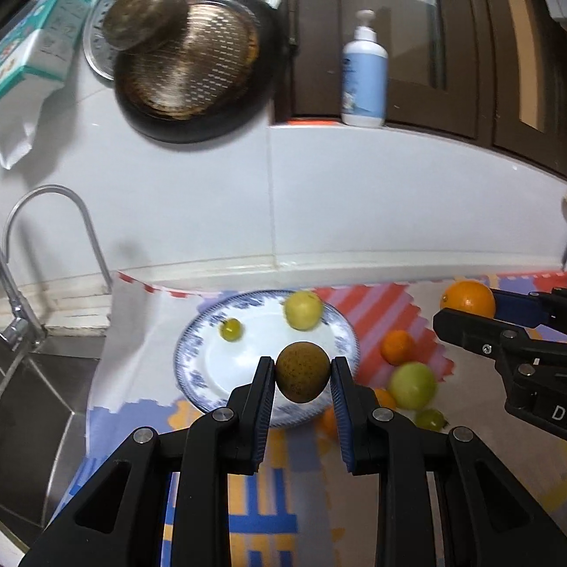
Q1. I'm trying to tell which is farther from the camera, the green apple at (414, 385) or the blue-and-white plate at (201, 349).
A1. The blue-and-white plate is further away.

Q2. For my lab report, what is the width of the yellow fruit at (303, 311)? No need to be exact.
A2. I'd estimate 5 cm.

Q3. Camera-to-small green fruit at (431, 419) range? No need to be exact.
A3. Around 21 cm.

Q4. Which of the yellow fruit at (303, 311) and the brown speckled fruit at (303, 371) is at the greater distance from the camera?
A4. That's the yellow fruit.

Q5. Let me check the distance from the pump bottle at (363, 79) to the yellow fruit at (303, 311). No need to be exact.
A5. Roughly 31 cm.

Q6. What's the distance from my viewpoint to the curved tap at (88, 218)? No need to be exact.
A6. 23 cm.

